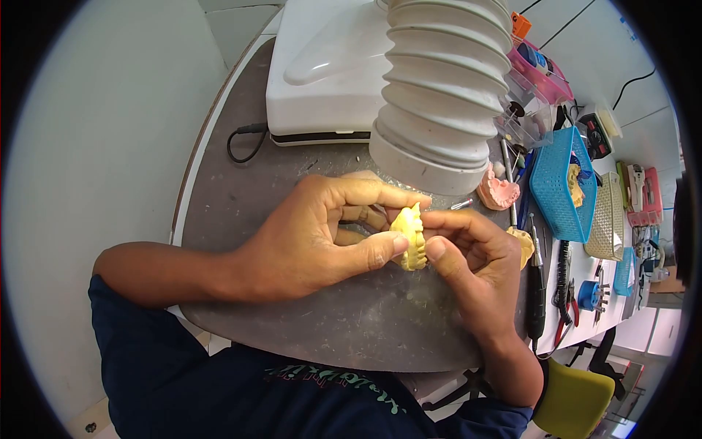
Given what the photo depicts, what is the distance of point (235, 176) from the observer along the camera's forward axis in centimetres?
20.3

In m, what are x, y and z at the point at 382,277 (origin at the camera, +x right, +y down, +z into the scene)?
(0.033, 0.047, 0.211)

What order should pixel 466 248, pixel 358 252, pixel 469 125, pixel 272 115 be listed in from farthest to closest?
pixel 466 248
pixel 272 115
pixel 358 252
pixel 469 125

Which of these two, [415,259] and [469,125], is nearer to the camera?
[469,125]

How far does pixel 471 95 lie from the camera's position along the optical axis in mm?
61

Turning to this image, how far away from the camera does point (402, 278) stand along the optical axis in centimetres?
21.2

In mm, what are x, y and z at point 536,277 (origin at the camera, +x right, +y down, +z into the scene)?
(247, 64, 212)

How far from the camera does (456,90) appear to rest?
6.1 cm

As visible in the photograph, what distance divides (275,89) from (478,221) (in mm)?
187

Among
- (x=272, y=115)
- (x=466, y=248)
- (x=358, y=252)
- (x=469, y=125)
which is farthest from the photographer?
(x=466, y=248)

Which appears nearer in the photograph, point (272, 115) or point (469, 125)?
point (469, 125)

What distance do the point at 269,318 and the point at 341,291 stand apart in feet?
0.251

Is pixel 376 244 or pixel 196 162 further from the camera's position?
pixel 196 162

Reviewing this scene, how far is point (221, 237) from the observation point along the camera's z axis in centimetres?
19.8

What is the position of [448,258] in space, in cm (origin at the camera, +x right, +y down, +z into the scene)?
(6.6, 1.9, 13.7)

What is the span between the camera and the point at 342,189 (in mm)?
142

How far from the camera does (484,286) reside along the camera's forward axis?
135mm

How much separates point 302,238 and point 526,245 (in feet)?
0.822

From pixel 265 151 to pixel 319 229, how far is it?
12.5 cm

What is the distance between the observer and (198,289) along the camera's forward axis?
0.134 meters

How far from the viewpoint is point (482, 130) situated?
71 mm

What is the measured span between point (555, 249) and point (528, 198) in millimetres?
110

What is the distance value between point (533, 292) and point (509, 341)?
0.403 ft
